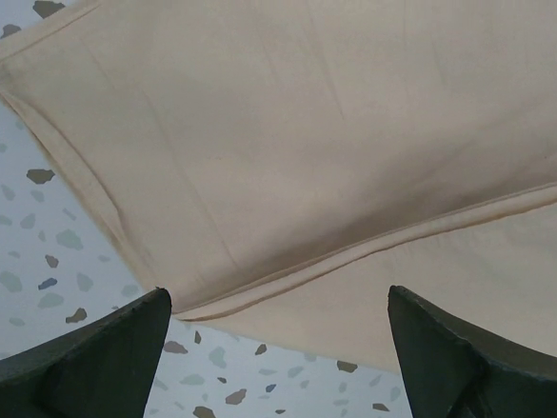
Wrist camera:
Robot, how far forward along the gripper's pointing direction is the beige cloth at [242, 140] from your fingertips (centimeters)? approximately 14.1 centimetres
teleop check: sideways distance from claw to the beige cloth at [242, 140] (centimeters)? left by 3.2 centimetres
